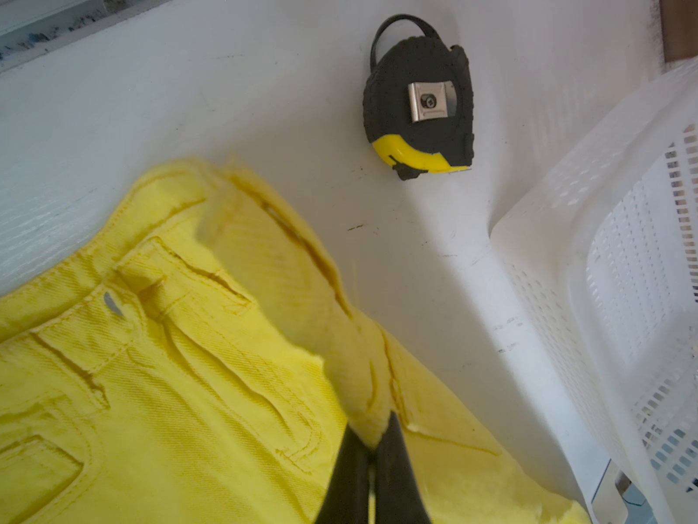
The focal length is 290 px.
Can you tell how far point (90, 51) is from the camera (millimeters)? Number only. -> 150
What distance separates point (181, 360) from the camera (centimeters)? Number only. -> 17.0
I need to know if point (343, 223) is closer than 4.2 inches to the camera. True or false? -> false
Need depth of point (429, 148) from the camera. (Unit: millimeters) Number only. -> 171
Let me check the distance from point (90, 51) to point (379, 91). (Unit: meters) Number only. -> 0.141
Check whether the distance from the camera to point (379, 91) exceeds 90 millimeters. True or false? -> true
